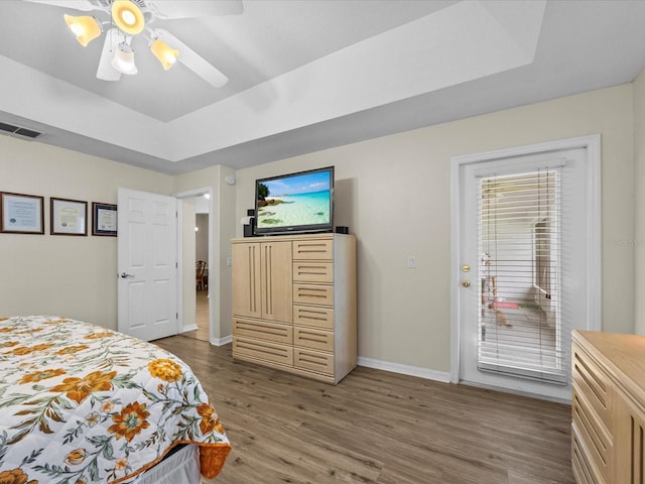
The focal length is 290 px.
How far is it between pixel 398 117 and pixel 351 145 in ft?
2.34

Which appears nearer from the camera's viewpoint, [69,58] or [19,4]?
[19,4]

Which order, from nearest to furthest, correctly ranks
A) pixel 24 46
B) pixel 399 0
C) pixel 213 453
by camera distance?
pixel 213 453 < pixel 399 0 < pixel 24 46

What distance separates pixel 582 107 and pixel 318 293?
2.55 metres

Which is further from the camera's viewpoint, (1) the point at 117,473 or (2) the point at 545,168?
(2) the point at 545,168

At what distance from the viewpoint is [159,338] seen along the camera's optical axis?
4.09 meters

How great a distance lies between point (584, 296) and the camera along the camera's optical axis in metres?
2.21

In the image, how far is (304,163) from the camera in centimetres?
349

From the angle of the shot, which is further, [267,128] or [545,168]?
[267,128]

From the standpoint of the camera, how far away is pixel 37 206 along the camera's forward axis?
308 cm

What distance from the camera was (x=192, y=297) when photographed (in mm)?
4699

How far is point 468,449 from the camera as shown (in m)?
1.78

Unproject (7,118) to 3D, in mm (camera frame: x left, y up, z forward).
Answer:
(2726, 1069, 2543)

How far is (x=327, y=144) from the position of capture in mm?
3203

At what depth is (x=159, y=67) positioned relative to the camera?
254cm

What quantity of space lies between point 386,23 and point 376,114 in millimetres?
621

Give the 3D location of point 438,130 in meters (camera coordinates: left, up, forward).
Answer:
(-1.08, 1.03, 2.73)

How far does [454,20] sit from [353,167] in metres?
1.49

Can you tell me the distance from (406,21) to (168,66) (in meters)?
1.62

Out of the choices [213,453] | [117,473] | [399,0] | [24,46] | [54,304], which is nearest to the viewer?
[117,473]

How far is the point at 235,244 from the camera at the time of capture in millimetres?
3350

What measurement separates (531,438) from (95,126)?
4516 millimetres

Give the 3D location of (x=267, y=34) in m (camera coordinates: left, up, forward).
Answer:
(0.40, 1.52, 2.16)
